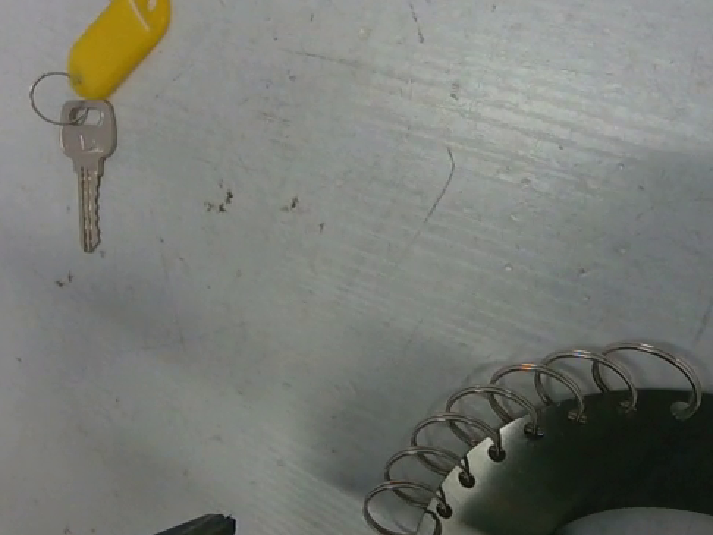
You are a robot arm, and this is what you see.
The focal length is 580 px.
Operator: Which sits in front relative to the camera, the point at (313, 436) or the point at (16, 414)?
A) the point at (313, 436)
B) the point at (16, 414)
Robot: A
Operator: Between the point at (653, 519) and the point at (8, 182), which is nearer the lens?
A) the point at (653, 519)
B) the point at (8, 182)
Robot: A
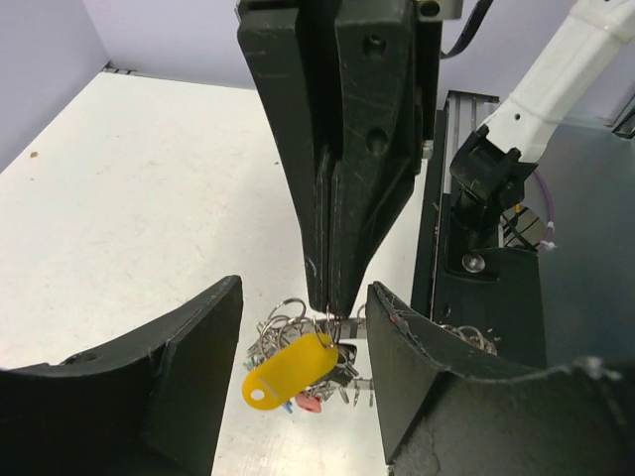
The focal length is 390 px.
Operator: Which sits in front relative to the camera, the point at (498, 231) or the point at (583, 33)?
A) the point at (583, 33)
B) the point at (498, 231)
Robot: A
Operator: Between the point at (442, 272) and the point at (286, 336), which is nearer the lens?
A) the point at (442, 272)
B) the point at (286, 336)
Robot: B
